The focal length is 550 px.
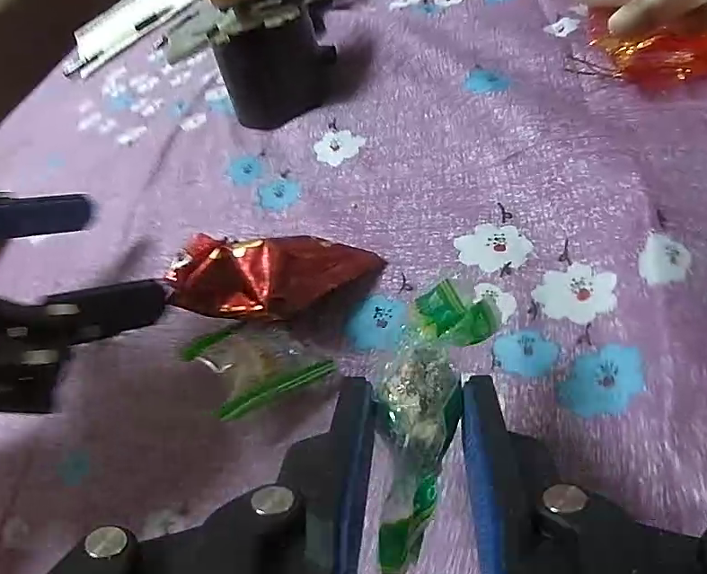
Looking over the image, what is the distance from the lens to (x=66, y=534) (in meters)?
0.184

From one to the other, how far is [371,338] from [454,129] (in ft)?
0.342

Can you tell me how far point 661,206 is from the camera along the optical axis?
0.169 m

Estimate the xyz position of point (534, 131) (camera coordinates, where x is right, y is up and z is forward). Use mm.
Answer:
(69, 59, 197)

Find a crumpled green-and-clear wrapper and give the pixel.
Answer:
[419, 408]

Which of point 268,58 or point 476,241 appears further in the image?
point 268,58

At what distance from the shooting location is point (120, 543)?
68mm

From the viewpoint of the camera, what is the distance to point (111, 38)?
0.584m

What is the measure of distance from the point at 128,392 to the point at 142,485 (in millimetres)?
46

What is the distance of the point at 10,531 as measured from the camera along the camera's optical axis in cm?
19.4

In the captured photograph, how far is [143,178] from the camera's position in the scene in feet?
1.047

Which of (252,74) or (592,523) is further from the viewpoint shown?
(252,74)

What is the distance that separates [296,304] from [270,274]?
1.5 centimetres

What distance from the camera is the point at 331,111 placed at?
283mm

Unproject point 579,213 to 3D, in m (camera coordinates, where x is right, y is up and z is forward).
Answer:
(0.079, 0.025, 0.180)

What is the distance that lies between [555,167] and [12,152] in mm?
530

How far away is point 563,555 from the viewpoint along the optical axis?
68mm

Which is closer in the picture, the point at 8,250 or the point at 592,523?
the point at 592,523
